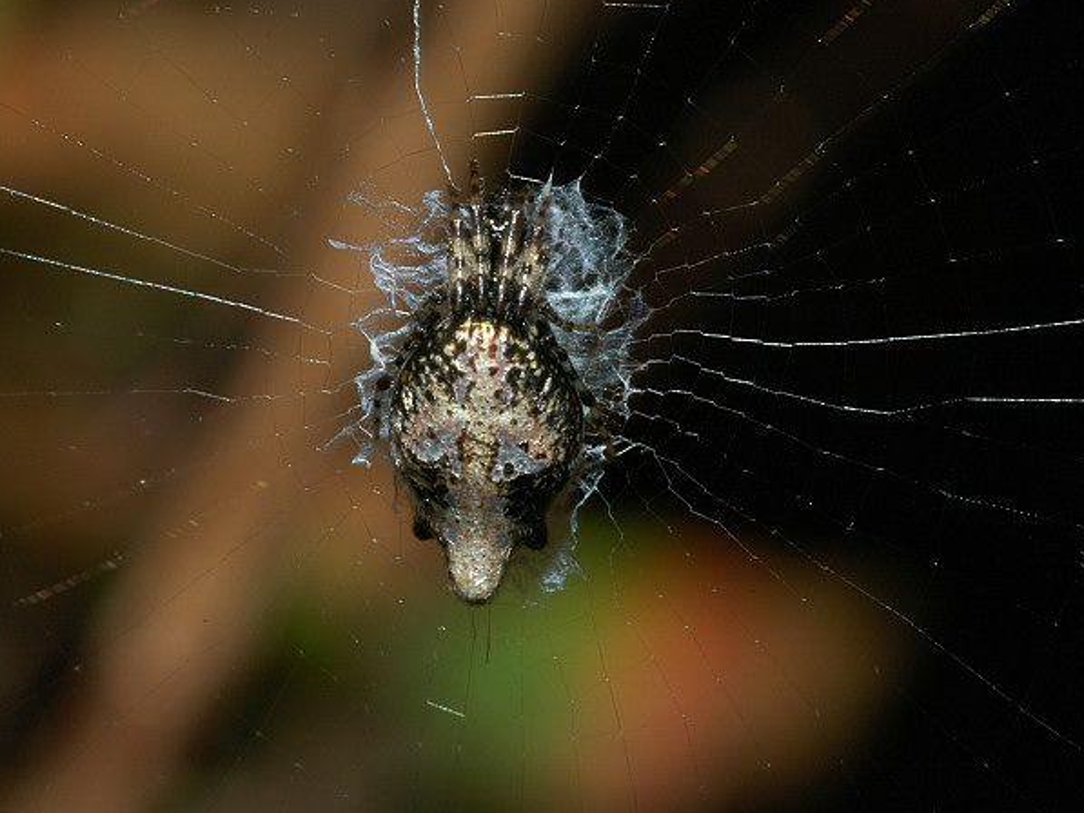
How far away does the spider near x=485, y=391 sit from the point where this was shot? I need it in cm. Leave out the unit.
3
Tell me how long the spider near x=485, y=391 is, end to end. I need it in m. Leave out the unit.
0.01
